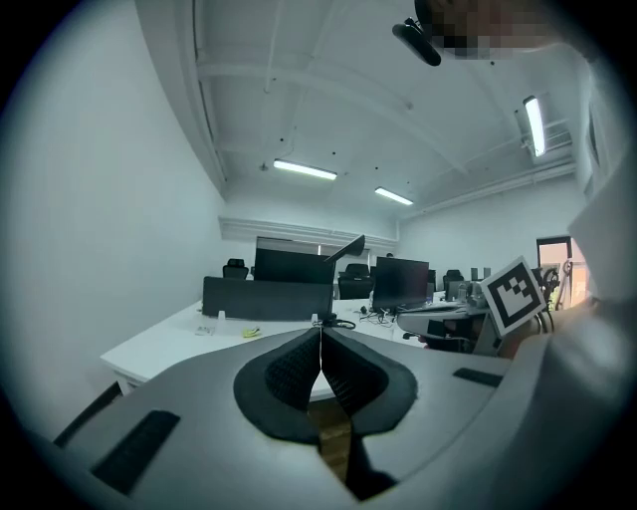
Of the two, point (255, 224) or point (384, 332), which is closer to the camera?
point (384, 332)

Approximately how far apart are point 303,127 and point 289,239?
8.566 feet

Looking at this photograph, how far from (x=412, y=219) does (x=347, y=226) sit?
2.12 meters

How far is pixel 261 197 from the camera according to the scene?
3.57 meters

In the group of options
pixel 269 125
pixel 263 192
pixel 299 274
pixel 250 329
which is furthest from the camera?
pixel 263 192

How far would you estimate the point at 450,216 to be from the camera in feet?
10.36

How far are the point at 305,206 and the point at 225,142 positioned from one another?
7.768ft

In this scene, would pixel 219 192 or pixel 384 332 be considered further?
pixel 219 192

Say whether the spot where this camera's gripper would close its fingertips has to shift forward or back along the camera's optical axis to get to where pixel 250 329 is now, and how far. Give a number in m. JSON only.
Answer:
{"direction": "forward", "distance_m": 0.608}

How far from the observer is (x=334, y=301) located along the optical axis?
1565 millimetres

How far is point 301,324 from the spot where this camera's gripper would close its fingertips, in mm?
881

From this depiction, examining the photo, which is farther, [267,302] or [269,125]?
[269,125]

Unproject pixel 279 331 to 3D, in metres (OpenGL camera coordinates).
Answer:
(-0.221, -0.422, -0.751)

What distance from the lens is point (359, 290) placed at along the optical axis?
6.512 feet

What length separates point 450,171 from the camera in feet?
8.59

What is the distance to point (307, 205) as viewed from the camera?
12.780 ft

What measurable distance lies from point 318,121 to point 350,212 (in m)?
2.61

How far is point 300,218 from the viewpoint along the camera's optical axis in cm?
381.6

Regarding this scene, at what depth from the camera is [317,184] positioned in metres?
3.85

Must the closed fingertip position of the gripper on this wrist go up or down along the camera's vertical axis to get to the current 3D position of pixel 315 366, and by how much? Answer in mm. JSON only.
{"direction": "down", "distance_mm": 28}

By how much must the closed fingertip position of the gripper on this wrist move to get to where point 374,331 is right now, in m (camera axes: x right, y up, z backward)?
(0.325, -0.415, -0.710)

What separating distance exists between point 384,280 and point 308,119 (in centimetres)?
274.9

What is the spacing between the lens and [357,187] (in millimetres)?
3833

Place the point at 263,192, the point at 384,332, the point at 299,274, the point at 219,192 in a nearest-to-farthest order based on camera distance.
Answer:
the point at 384,332 < the point at 299,274 < the point at 219,192 < the point at 263,192

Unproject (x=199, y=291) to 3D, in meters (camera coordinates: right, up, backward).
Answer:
(-2.103, -0.655, -2.179)

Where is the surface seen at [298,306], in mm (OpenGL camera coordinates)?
(-138, -334, -922)

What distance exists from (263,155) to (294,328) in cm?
318.3
